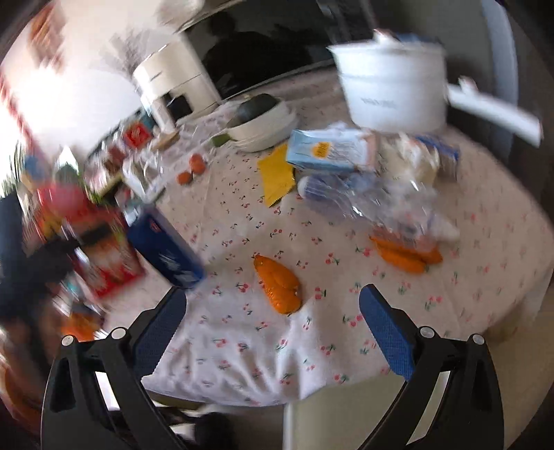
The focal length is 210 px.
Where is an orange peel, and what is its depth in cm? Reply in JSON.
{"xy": [279, 286], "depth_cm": 20.7}
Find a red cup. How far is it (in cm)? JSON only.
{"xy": [104, 260], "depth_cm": 15.3}
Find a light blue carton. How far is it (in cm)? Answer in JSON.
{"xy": [329, 152], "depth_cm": 23.8}
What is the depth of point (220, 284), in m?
0.264
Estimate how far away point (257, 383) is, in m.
0.170
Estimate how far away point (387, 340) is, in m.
0.073
